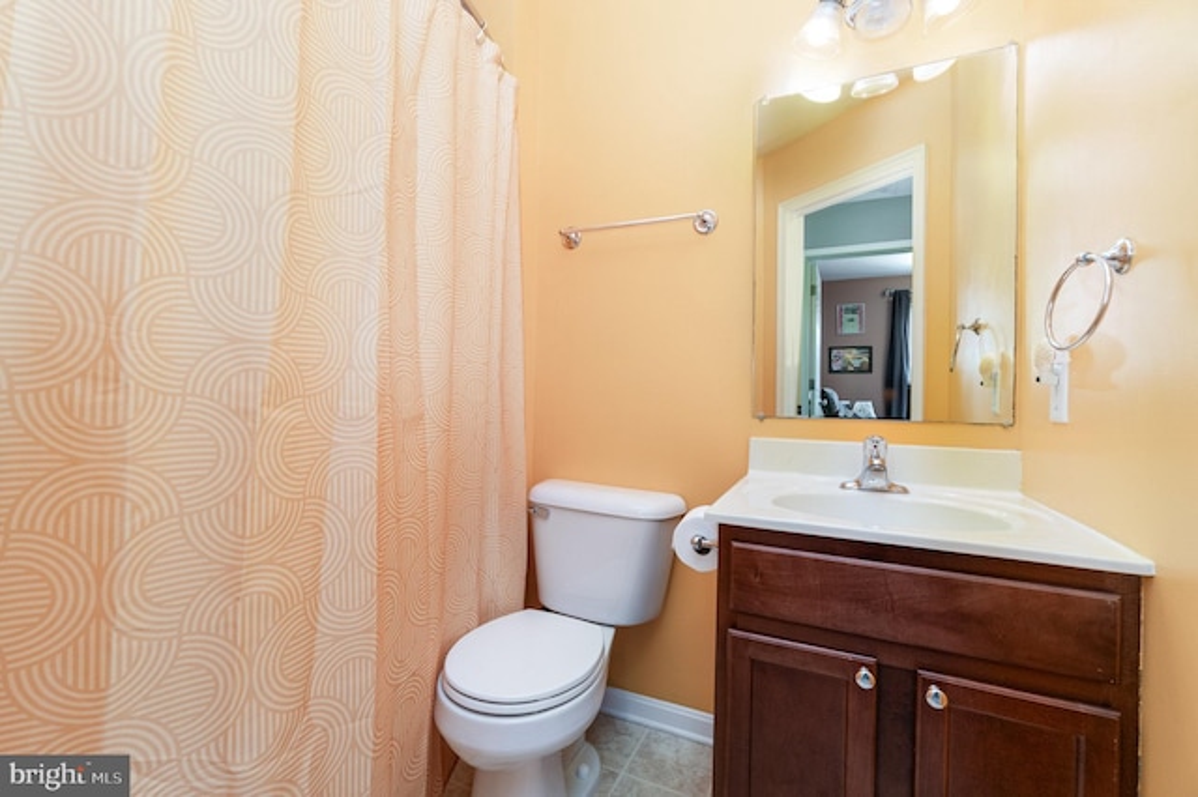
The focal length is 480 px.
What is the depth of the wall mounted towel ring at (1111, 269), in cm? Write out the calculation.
Edges: (1122, 238), (1062, 351)
True size: about 20.3 cm
Size in pixels = sqrt((1122 - 1062)^2 + (351 - 238)^2) = 128 px
Distance = focal length * true size / size in pixels = 480 * 20.3 / 128 = 76.1 cm
